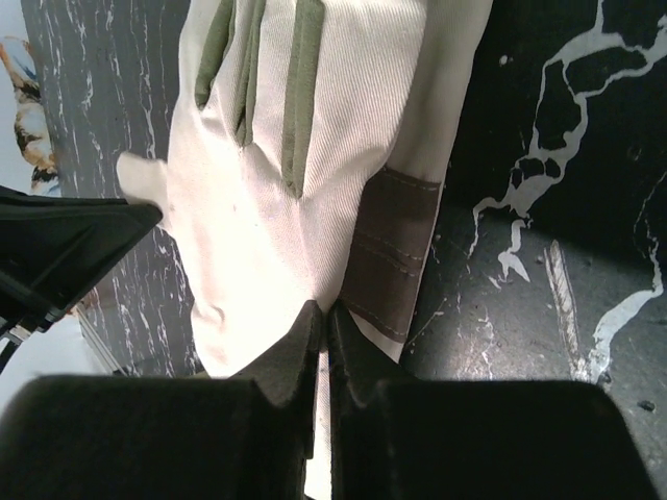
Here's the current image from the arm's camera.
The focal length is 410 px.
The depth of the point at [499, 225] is 14.9 cm.
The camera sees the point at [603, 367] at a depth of 13.5 cm.
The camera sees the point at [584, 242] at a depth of 13.0 cm.
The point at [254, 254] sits 17.7 cm from the camera.
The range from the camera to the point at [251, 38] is 14.2 cm.
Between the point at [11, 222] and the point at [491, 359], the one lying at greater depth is the point at [11, 222].
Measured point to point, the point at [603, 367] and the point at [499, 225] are 5.8 cm apart.
